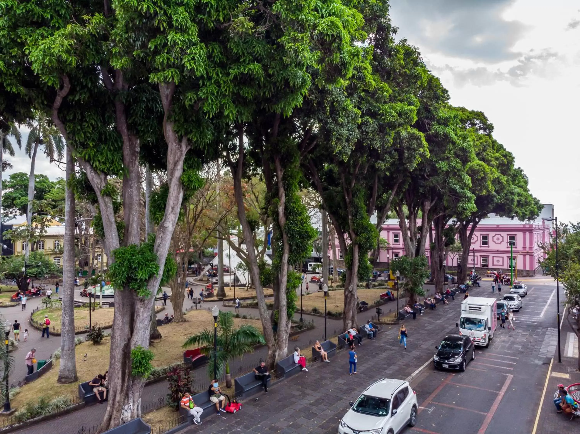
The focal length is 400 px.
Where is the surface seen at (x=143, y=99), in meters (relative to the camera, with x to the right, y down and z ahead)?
(-4.77, -3.81, 12.88)

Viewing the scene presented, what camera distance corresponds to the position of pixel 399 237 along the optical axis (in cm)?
5803

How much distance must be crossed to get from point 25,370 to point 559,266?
30263 millimetres

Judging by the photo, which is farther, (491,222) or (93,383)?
(491,222)

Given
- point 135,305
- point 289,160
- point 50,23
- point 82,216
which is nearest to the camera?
point 50,23

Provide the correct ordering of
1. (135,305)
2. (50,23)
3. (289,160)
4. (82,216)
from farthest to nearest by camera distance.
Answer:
(82,216)
(289,160)
(135,305)
(50,23)

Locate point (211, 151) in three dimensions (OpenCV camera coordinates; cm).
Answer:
(-287, -241, 1454)

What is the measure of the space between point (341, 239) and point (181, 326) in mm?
11710

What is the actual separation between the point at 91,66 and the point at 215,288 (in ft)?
111

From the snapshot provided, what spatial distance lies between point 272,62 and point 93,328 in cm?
1856

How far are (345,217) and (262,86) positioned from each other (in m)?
11.1

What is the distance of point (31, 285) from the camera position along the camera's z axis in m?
43.4

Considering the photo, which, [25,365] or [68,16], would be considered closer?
[68,16]

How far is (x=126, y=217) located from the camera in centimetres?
1295

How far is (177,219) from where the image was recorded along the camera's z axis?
42.4 feet

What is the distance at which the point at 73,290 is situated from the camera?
55.8 feet

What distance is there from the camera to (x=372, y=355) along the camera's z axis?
1978 centimetres

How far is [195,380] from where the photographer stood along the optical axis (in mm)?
16500

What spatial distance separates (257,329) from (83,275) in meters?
37.4

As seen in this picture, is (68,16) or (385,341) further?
(385,341)

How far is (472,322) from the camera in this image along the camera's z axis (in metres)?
21.3

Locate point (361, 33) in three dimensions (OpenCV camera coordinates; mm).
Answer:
(2768, -7155, 15398)

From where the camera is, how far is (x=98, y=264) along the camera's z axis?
5394cm
